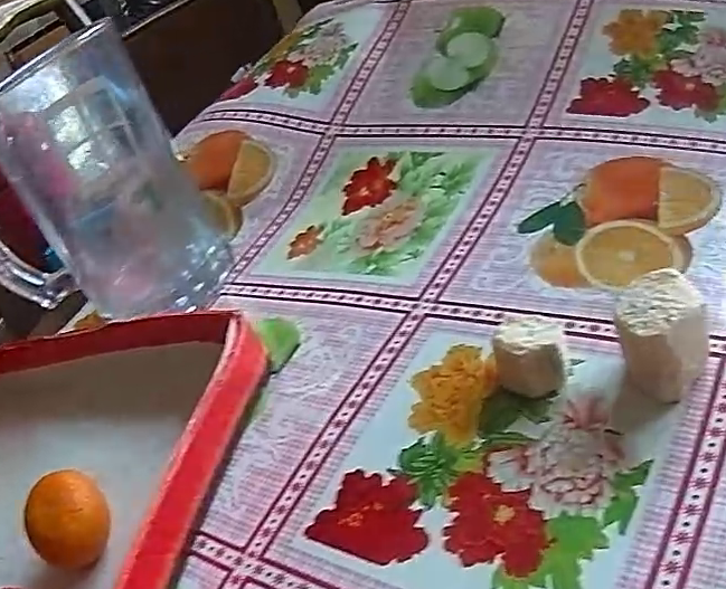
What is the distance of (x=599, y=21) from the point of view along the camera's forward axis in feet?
1.178

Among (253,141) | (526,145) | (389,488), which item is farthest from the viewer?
(253,141)

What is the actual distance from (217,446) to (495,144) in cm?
20.2

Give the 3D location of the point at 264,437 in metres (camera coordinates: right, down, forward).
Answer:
(-0.037, 0.051, 0.249)

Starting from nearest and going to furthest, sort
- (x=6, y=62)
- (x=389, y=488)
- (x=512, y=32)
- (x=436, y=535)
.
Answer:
1. (x=436, y=535)
2. (x=389, y=488)
3. (x=512, y=32)
4. (x=6, y=62)

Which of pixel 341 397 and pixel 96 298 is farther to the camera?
pixel 96 298

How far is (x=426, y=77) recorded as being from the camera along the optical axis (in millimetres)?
395

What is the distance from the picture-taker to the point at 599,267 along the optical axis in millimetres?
254

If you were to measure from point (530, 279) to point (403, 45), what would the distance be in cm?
22.6

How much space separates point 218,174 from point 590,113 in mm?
214

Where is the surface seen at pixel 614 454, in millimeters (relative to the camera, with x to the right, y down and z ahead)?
(73, 45, 187)

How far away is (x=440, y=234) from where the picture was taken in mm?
309

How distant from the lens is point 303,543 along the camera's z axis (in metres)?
0.203

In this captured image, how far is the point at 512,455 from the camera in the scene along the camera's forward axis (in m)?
0.200

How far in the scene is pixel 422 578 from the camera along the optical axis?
17.9 centimetres

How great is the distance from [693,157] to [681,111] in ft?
0.113

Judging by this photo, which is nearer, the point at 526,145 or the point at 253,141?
the point at 526,145

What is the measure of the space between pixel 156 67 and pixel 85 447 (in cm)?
122.1

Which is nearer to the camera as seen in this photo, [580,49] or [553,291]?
[553,291]

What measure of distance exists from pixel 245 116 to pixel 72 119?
15.7cm

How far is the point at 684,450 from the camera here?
17.8 cm

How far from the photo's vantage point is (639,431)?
0.189 meters

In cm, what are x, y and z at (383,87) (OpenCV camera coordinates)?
(0.8, -12.7, 40.8)
